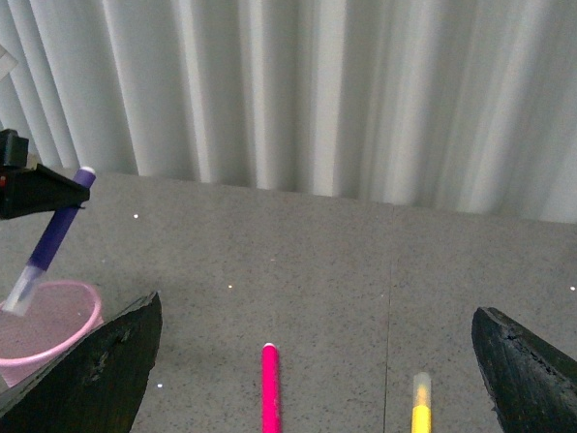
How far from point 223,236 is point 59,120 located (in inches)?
17.74

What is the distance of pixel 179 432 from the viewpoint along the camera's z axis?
317 mm

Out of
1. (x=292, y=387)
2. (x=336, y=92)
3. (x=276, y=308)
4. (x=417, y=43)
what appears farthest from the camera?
(x=336, y=92)

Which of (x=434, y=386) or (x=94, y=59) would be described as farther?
(x=94, y=59)

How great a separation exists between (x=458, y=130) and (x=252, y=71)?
0.347 m

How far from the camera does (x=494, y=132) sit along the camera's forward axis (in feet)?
1.941

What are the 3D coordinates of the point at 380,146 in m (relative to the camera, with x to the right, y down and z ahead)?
(0.157, -0.118, 0.659)

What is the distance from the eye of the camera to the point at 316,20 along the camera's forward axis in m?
0.584

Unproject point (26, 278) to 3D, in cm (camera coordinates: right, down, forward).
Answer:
(-21.0, 5.0, 30.4)

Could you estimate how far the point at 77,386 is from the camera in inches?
2.62

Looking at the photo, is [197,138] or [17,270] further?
[197,138]

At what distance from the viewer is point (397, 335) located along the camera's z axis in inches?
16.17

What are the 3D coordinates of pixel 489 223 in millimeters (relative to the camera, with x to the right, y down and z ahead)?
(325, 11, 622)

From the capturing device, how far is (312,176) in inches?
27.85

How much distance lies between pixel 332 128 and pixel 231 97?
0.626ft

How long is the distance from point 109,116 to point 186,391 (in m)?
0.590

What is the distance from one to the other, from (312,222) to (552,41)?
417 millimetres

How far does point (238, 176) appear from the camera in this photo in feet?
2.494

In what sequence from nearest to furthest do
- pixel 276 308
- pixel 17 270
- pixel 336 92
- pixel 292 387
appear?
1. pixel 292 387
2. pixel 276 308
3. pixel 17 270
4. pixel 336 92

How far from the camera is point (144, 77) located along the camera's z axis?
67.9 cm

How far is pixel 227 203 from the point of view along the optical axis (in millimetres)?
668

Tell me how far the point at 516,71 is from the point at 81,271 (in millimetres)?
662

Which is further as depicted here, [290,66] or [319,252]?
[290,66]
